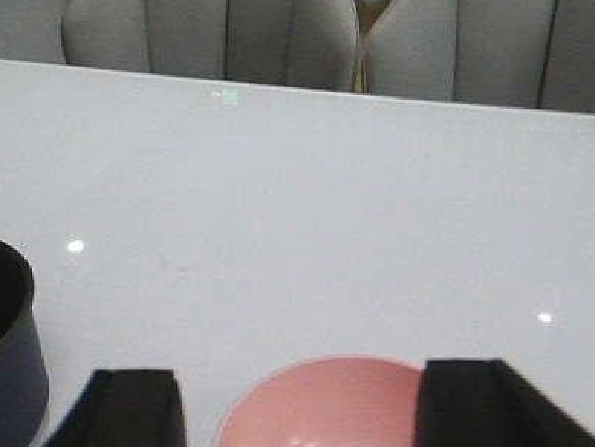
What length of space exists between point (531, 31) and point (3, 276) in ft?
2.841

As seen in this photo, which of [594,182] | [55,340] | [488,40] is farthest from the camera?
[488,40]

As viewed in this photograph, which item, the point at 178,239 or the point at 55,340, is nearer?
the point at 55,340

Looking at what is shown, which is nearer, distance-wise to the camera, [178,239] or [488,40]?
[178,239]

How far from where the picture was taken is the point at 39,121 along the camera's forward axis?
847 millimetres

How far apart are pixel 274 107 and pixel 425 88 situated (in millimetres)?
323

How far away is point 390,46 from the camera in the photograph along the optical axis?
106.2 centimetres

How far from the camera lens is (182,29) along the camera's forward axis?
48.69 inches

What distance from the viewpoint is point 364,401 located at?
400 mm

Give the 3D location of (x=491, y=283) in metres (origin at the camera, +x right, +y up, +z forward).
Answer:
(0.143, -0.045, 0.561)

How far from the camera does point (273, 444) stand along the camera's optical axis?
15.57 inches

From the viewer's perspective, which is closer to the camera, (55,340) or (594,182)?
(55,340)

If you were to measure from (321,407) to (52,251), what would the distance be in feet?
1.024

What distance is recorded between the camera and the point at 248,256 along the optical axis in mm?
600

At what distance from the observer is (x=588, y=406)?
0.454 metres

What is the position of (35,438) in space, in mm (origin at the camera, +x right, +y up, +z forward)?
(-151, -124, 435)

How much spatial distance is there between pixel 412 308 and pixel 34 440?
0.862ft

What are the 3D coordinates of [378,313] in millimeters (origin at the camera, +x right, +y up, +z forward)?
(57, -63, 535)

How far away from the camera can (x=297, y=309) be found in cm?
53.8

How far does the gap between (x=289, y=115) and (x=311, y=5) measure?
337 millimetres

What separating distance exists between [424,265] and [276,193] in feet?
0.553

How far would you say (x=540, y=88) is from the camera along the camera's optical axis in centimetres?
111.0

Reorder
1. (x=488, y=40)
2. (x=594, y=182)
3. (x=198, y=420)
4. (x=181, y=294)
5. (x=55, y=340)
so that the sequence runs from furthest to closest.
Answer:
(x=488, y=40) → (x=594, y=182) → (x=181, y=294) → (x=55, y=340) → (x=198, y=420)
